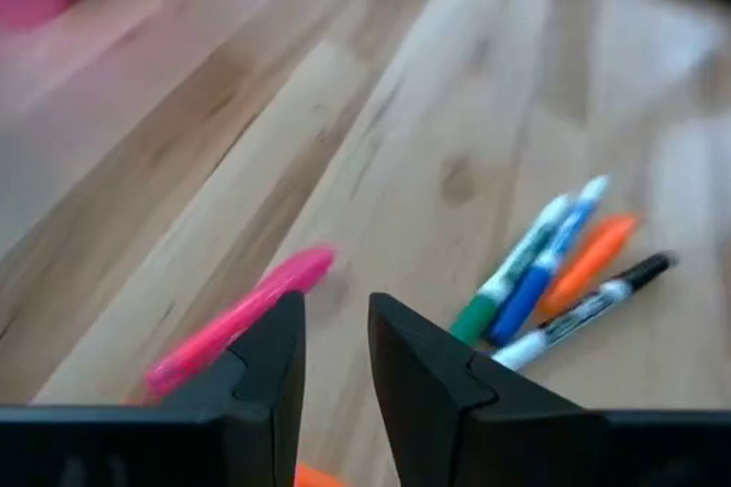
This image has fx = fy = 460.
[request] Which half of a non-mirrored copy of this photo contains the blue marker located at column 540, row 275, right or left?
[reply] Right.
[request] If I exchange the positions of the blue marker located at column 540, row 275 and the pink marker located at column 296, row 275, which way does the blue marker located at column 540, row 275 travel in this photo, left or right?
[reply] Left.
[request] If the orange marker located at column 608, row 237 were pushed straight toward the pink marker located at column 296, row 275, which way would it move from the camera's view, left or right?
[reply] Left.
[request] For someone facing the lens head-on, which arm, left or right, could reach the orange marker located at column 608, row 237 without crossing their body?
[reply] Left.
